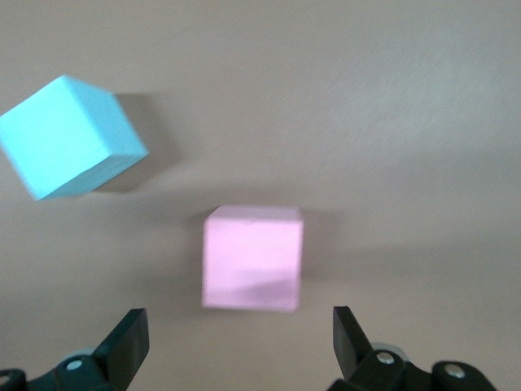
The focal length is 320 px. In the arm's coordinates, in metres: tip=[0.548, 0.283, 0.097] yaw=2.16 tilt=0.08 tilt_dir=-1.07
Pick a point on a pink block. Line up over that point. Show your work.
Pink block: pixel (252, 242)
Going straight down, the gripper lands at: (250, 280)
Error right in the image ≈ 0.002 m
Error up in the image ≈ 0.025 m
Image right, in the arm's axes = (cos(yaw), sin(yaw)) = (cos(2.16), sin(2.16)) = (-0.556, 0.831)
Image up, in the arm's axes = (-sin(yaw), cos(yaw)) = (-0.831, -0.556)
Move = error right · image right + error up · image up = 0.002 · (-0.556, 0.831) + 0.025 · (-0.831, -0.556) = (-0.022, -0.012) m
Target = tip + move = (0.548, 0.283) + (-0.022, -0.012) = (0.526, 0.271) m
Length of the move = √((-0.022)² + (-0.012)²) = 0.025 m
Already lined up (within 0.02 m)? 0.025 ≥ 0.02, so no
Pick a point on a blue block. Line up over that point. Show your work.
Blue block: pixel (69, 138)
Going straight down, the gripper lands at: (250, 280)
Error right in the image ≈ -0.115 m
Error up in the image ≈ 0.092 m
Image right, in the arm's axes = (cos(yaw), sin(yaw)) = (cos(2.16), sin(2.16)) = (-0.556, 0.831)
Image up, in the arm's axes = (-sin(yaw), cos(yaw)) = (-0.831, -0.556)
Move = error right · image right + error up · image up = -0.115 · (-0.556, 0.831) + 0.092 · (-0.831, -0.556) = (-0.013, -0.147) m
Target = tip + move = (0.548, 0.283) + (-0.013, -0.147) = (0.535, 0.136) m
Length of the move = √((-0.013)² + (-0.147)²) = 0.148 m
Already lined up (within 0.02 m)? 0.148 ≥ 0.02, so no
